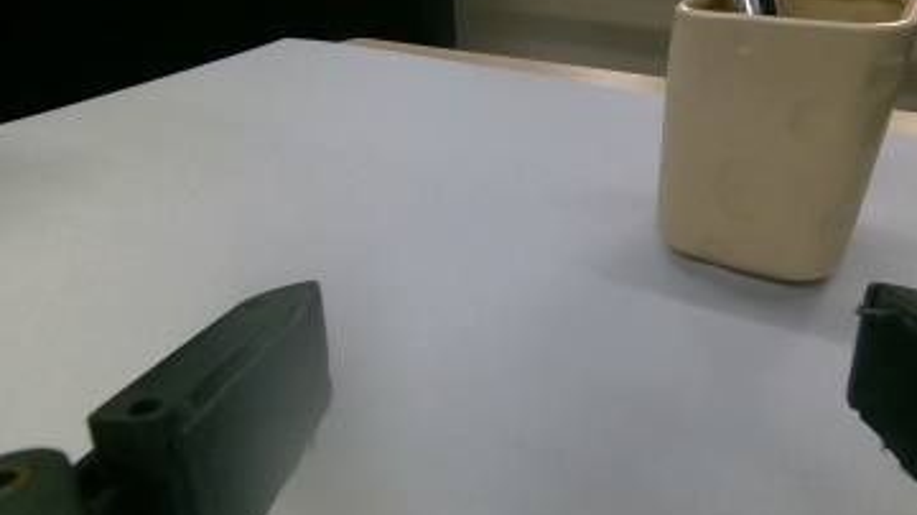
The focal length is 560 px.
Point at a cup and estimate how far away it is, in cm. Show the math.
Position in the image: (780, 80)
Edge pixels: (665, 102), (881, 139)
Size in the image = √((881 - 665)² + (139 - 102)²) = 219 px
Actual size ≈ 7.9 cm
Distance from the camera = focal length · actual size / size in the image = 560 · 7.9 / 219 = 20.2 cm
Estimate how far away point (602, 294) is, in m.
0.244
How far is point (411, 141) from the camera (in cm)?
38.8
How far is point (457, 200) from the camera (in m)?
0.318
